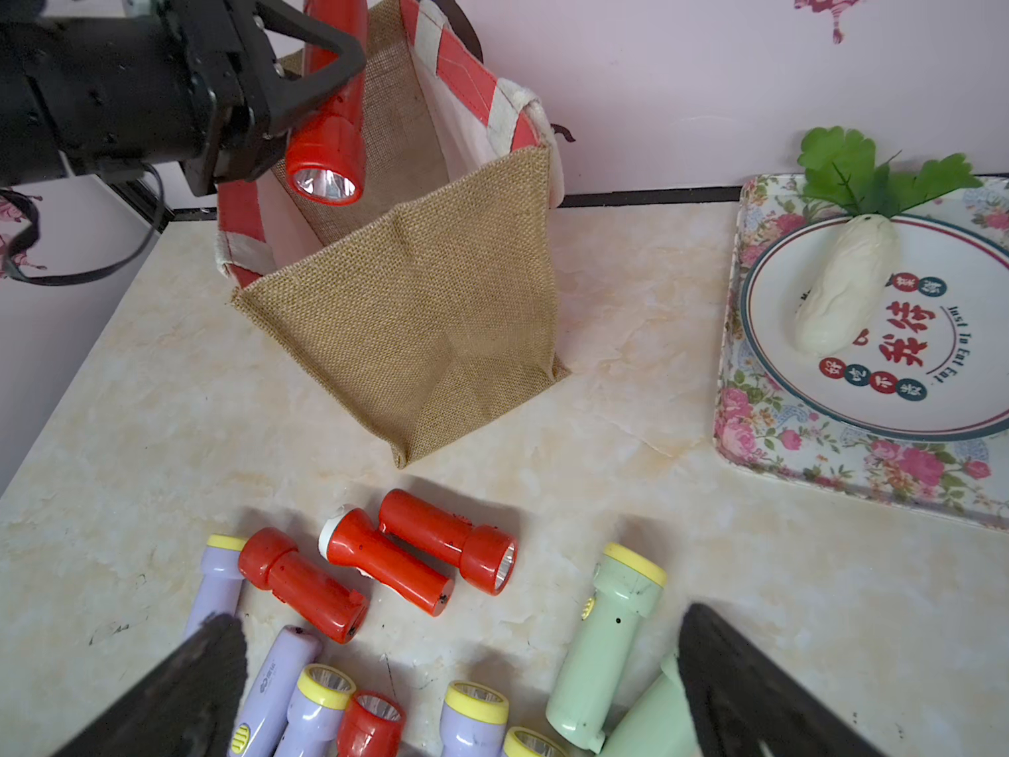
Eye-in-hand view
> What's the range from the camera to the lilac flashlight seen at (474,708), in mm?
304 millimetres
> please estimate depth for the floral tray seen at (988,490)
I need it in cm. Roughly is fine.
31 centimetres
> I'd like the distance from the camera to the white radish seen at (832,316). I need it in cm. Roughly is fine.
35 centimetres
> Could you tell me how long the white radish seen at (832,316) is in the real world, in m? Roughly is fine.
0.12 metres
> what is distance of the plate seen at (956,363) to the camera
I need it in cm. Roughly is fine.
35 centimetres
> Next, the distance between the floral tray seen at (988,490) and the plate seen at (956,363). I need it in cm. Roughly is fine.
9 centimetres
